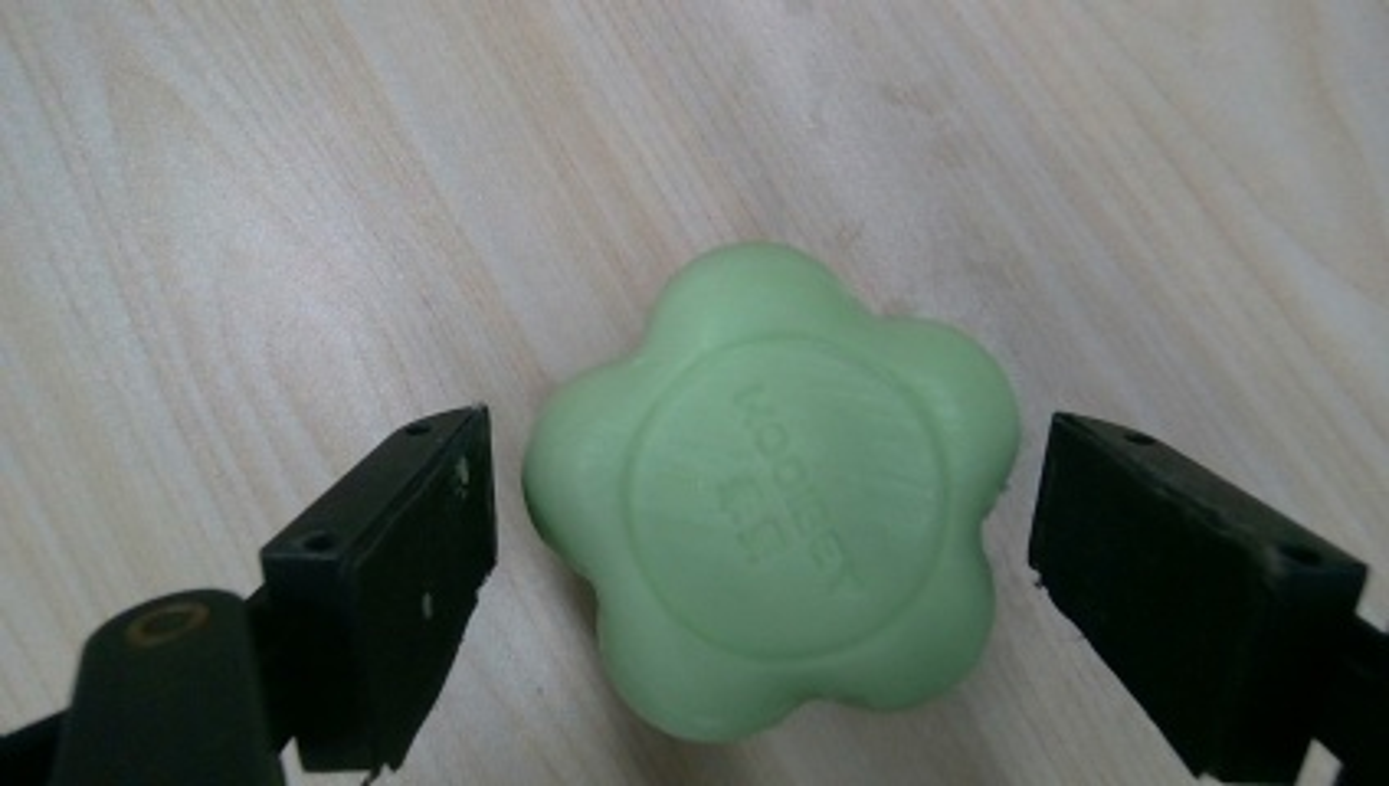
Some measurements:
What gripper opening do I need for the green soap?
about 5.7 cm
